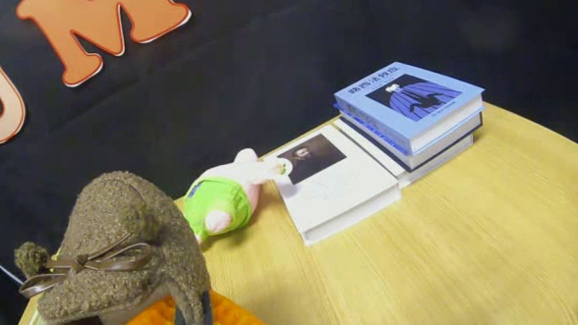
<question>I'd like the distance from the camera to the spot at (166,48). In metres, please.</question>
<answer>0.65 metres</answer>
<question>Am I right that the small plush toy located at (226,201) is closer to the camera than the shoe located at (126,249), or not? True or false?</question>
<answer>false</answer>
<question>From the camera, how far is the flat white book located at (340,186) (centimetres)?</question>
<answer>49 centimetres</answer>
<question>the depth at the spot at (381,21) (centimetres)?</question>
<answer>76 centimetres</answer>
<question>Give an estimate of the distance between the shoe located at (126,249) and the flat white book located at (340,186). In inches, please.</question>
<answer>16 inches</answer>
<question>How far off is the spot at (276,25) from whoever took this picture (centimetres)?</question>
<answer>70 centimetres</answer>
